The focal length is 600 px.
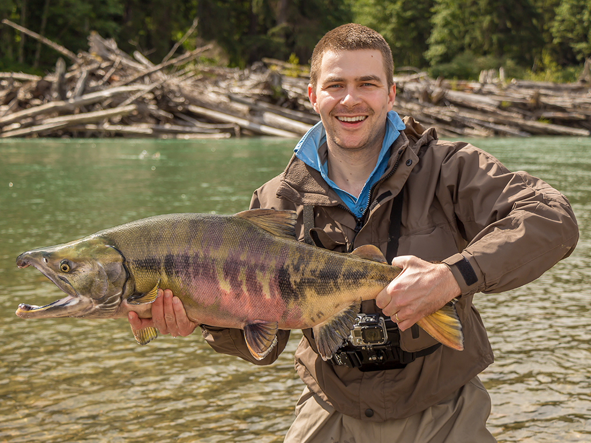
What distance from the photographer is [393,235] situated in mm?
2977

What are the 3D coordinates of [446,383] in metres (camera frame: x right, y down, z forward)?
(0.73, 0.79, 2.90)

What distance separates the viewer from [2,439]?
3.82 meters

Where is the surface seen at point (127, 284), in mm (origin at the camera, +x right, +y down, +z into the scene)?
(-748, 282, 2654)

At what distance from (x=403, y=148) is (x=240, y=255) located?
39.9 inches

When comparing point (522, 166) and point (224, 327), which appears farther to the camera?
point (522, 166)

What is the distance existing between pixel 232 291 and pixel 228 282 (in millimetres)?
41

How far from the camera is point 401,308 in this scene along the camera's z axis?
2420 mm

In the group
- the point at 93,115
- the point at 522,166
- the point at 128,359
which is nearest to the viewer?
the point at 128,359

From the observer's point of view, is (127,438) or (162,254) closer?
(162,254)

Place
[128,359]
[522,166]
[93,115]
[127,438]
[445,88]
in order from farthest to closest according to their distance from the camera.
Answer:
[445,88], [93,115], [522,166], [128,359], [127,438]

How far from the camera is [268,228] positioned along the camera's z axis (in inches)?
110

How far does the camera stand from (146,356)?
5.10m

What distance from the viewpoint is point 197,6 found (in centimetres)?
4612

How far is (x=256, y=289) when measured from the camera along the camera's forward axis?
2.69m

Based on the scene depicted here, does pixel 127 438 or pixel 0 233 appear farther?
pixel 0 233

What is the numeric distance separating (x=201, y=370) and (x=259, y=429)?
103 cm

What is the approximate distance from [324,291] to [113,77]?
24592mm

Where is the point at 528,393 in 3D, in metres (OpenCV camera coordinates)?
(1.71, 1.26, 4.37)

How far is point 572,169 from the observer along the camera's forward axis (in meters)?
13.6

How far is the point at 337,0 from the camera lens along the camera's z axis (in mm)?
52781

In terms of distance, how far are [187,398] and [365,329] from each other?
206 cm

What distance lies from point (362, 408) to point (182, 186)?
31.6 feet
